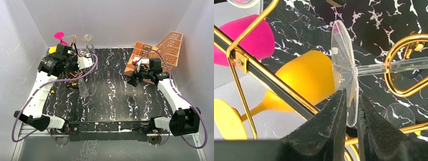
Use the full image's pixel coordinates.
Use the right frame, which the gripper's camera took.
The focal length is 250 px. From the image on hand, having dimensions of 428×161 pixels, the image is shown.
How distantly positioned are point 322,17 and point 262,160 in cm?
49.9

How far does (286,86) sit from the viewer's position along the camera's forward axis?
23.8 cm

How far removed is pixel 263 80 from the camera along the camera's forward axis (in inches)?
9.93

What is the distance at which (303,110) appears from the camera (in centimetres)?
23.1

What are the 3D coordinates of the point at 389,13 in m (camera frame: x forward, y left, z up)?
(0.413, -0.116, 0.113)

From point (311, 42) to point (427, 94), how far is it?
0.928ft

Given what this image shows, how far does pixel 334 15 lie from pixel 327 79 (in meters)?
0.16

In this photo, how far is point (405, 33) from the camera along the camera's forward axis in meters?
0.41

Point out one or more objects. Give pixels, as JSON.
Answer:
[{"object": "pink glass", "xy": [249, 38]}, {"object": "yellow glass", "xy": [303, 78]}]

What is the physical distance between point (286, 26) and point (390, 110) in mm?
318

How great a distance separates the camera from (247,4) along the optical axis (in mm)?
194

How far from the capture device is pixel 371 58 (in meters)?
0.49

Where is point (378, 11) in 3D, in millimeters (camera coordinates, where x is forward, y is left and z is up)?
(424, -101, 120)

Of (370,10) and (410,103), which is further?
(410,103)

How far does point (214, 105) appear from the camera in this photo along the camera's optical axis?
33.1 cm

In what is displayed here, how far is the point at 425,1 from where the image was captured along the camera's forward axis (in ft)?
1.20

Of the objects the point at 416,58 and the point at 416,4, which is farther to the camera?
the point at 416,58
